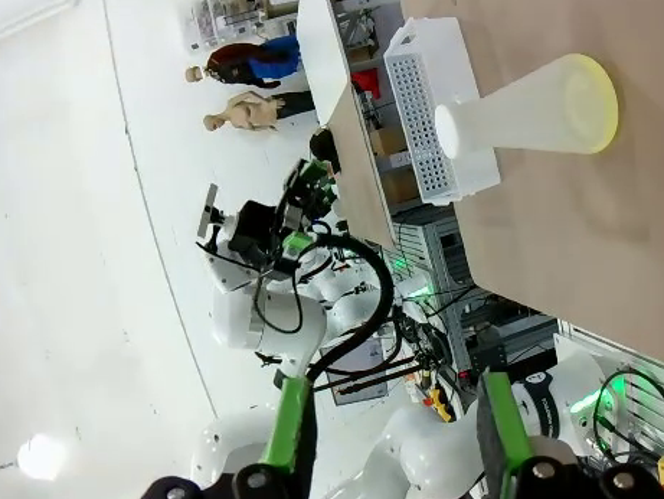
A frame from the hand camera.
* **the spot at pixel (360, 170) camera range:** 1954 millimetres
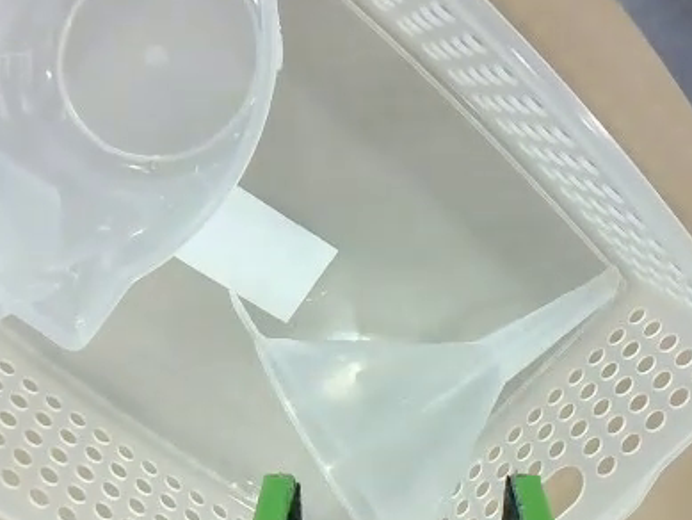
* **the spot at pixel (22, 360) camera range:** 238 millimetres
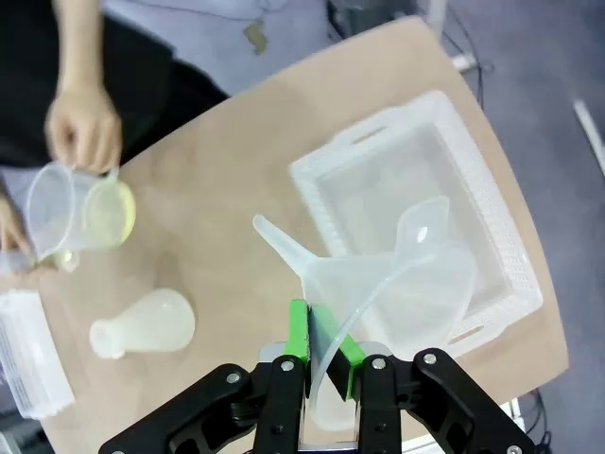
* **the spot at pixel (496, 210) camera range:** 366 millimetres
